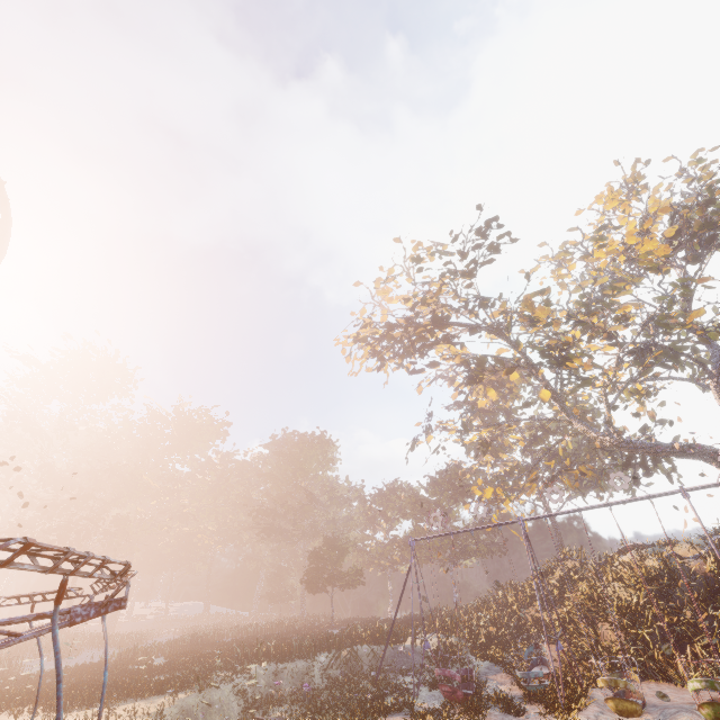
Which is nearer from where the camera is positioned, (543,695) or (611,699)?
(611,699)

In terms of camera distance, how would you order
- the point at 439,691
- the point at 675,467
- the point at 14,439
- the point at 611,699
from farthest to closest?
the point at 14,439 > the point at 675,467 > the point at 439,691 > the point at 611,699

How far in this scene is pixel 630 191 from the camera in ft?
114

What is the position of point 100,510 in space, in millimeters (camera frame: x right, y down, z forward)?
(-34733, 20116, 48219)

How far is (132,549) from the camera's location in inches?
2231

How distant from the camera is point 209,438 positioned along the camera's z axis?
229ft

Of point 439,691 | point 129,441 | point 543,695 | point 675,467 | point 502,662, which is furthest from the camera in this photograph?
point 129,441

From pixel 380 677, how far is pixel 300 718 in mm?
6723

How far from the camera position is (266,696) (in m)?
17.2

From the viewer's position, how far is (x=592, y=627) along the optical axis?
1934 cm

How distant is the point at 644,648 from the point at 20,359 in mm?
74170

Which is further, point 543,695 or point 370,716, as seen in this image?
point 543,695

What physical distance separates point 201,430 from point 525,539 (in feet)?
220

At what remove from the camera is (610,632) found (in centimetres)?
1733

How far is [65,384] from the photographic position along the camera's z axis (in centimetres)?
5847

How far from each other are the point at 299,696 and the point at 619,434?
23436 millimetres

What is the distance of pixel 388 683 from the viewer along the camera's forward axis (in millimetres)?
17906

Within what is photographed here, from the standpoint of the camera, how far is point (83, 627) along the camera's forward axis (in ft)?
192

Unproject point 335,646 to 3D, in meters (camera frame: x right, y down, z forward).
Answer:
(-1.50, 17.81, 22.39)

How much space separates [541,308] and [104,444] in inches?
2436

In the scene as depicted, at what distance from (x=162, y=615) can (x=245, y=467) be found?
112 ft

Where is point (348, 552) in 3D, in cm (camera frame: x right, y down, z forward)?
(-134, 2182, 4072)
